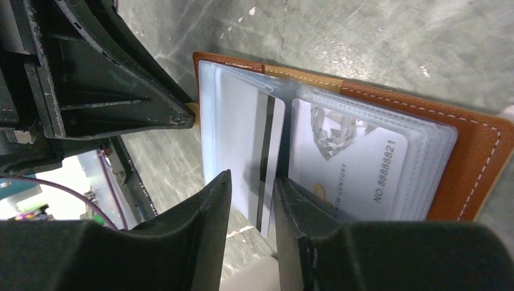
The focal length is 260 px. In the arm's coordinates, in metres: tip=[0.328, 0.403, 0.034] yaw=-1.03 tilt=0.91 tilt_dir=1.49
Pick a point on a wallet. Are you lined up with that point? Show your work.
Wallet: at (480, 151)
Going straight down, the gripper lands at: (254, 175)
Offset right in the image ~ 0.092 m
Offset up in the image ~ 0.040 m
Image right, in the arm's axes = (cos(yaw), sin(yaw)) = (cos(-1.03), sin(-1.03)) = (0.515, -0.857)
Image up, in the arm's axes = (-sin(yaw), cos(yaw)) = (0.857, 0.515)
Move = offset right * image right + offset up * image up = 0.092 * (0.515, -0.857) + 0.040 * (0.857, 0.515) = (0.082, -0.058) m
New position = tip + move = (0.328, 0.403) + (0.082, -0.058) = (0.410, 0.345) m
Distance to move = sqrt(0.082**2 + (-0.058)**2) = 0.100 m
Lined up (within 0.02 m)? 0.100 >= 0.02, so no
